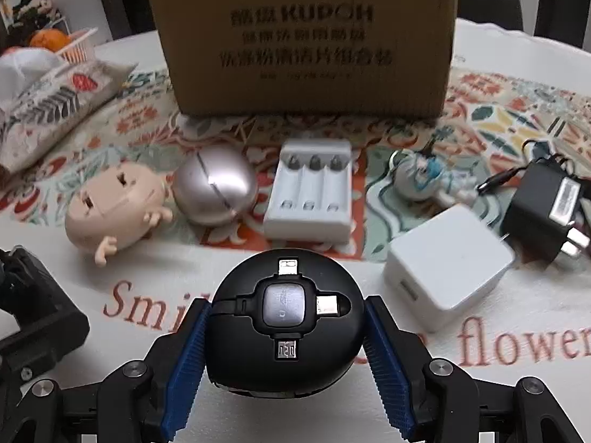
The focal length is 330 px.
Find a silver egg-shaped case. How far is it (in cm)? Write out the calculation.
Position in the image: (214, 185)
Edge pixels: (179, 208), (250, 164)
Size in pixels = √((250 − 179)² + (208 − 164)²) = 84 px
Actual size ≈ 4.8 cm
Depth = focal length × actual size / size in pixels = 330 × 4.8 / 84 = 18.9 cm
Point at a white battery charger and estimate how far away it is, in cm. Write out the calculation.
Position in the image: (313, 193)
Edge pixels: (272, 190), (351, 193)
Size in pixels = √((351 − 272)² + (193 − 190)²) = 79 px
Actual size ≈ 4.7 cm
Depth = focal length × actual size / size in pixels = 330 × 4.7 / 79 = 19.6 cm
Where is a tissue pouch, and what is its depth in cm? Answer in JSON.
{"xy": [51, 107], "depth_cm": 28.4}
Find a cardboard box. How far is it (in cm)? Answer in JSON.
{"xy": [308, 27], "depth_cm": 19.9}
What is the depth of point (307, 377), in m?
0.084
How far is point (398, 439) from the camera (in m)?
0.106
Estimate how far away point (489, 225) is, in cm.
17.0
